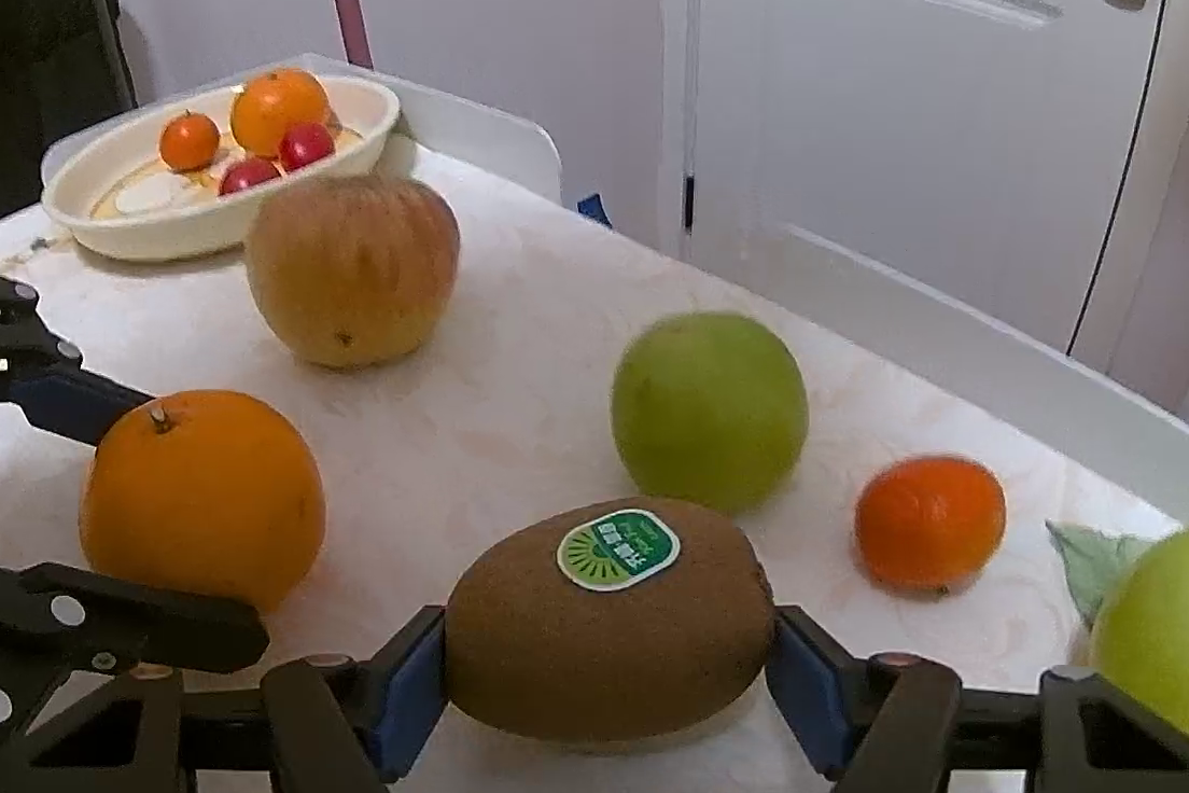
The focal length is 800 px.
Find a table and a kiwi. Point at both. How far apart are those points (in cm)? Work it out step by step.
Table: pixel (508, 328), depth: about 28.6 cm
Kiwi: pixel (606, 618), depth: about 12.0 cm
Offset across the image: about 7.6 cm
Depth offset = 28.6 - 12.0 = 16.6 cm
Total distance = sqrt(offset across the image^2 + depth offset^2) = sqrt(7.6^2 + 16.6^2) = 18.3 cm
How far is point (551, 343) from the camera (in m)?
0.279
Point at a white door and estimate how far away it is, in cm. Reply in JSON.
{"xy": [919, 15], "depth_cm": 96.7}
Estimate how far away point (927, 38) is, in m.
0.976
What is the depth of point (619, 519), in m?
0.134
